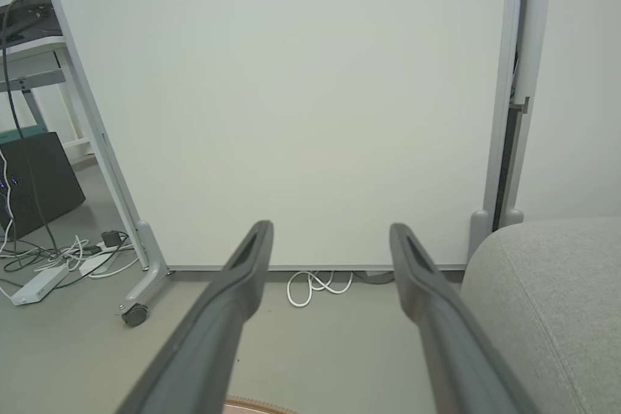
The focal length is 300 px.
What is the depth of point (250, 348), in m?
0.727
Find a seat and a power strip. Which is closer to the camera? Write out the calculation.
Seat: pixel (602, 303), depth ~ 28.5 cm
Power strip: pixel (39, 284), depth ~ 102.4 cm
Comparison: 28.5 < 102.4
Closer to the camera: seat
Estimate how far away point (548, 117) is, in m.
0.616
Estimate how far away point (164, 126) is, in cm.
74.9
